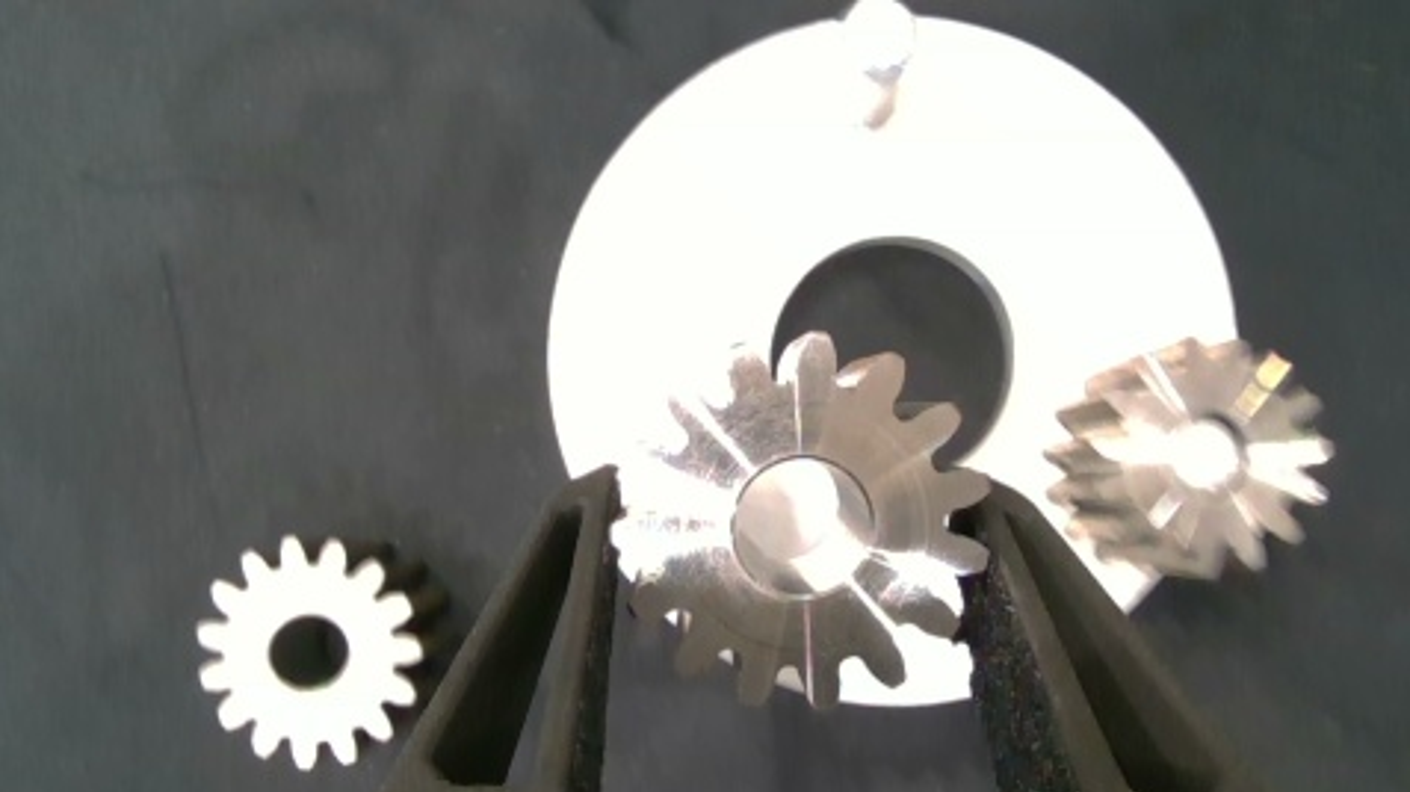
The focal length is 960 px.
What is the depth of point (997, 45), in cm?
19.4
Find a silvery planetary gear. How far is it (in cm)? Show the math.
Pixel: (784, 545)
Edge pixels: (630, 575), (967, 473)
Size in pixels = sqrt((967 - 630)**2 + (575 - 473)**2) = 352 px
Actual size ~ 3.9 cm
Depth = focal length * actual size / size in pixels = 960 * 3.9 / 352 = 10.6 cm
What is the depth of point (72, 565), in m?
0.200
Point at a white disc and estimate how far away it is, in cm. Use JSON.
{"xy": [1015, 175], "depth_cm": 19.6}
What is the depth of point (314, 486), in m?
0.200
